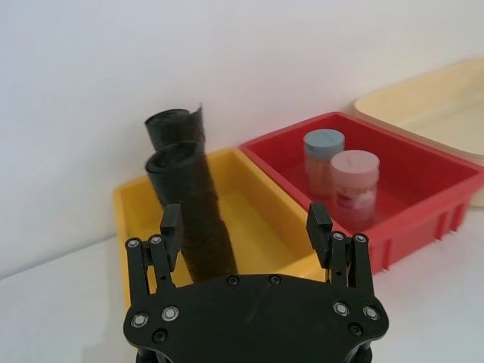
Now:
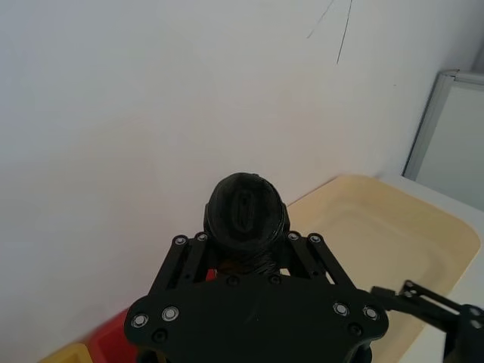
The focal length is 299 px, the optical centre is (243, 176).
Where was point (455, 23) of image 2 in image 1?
out of view
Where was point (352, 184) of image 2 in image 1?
[460, 72]
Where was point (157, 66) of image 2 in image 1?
out of view
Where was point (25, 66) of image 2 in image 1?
out of view
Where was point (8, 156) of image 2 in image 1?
out of view
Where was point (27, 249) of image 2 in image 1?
[206, 57]
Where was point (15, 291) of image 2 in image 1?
[199, 89]
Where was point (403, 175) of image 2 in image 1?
out of view
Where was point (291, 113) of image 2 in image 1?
out of view
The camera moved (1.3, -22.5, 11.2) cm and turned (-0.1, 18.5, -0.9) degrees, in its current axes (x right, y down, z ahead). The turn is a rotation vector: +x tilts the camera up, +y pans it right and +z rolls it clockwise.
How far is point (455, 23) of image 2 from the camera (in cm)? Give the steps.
Same point in image 1: out of view, so can't triangulate
Depth by eye ~ 65.8 cm
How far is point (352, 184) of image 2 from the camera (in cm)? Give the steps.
Same point in image 1: (460, 72)
Lens distortion: small
Without the rotation = (460, 72) rotated by (0.1, -18.5, 0.9) degrees = (338, 90)
Parallax in y = 90 - 184 = -94 px
Pixels from centre = 90 - 176 = -86 px
Depth = (focal length * move down - pixels from centre * move ahead) / parallax = (299 * (-22.5) - (-86) * 11.2) / (-94) = (-6727.5 - (-963.2)) / (-94) = -5764.3 / (-94) = 61.3 cm
